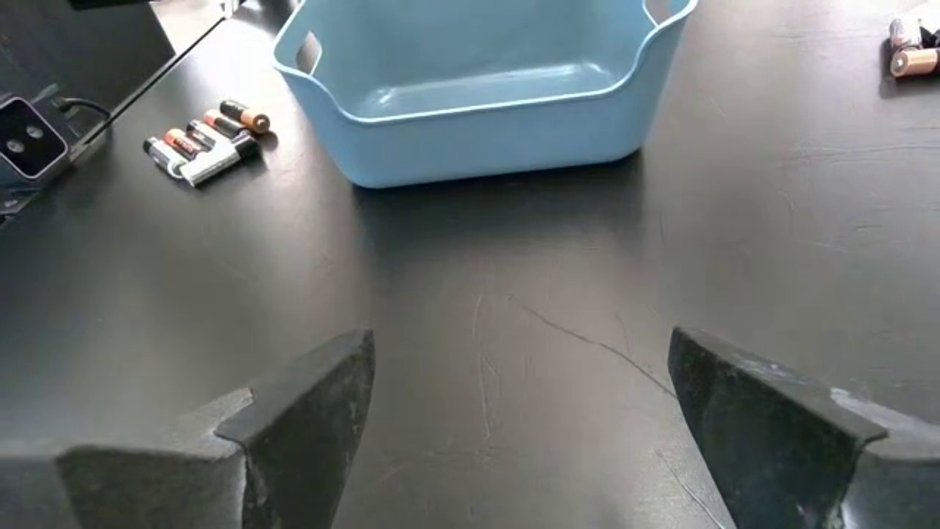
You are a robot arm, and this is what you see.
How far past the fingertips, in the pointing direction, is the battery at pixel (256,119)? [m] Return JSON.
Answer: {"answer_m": 0.258}
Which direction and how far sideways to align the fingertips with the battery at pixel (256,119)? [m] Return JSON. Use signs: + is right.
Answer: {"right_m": -0.167}
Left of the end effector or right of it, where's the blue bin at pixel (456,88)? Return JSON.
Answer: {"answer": "left"}
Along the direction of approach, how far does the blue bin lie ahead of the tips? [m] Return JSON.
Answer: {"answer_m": 0.282}
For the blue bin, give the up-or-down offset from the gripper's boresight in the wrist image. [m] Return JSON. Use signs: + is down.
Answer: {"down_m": -0.057}
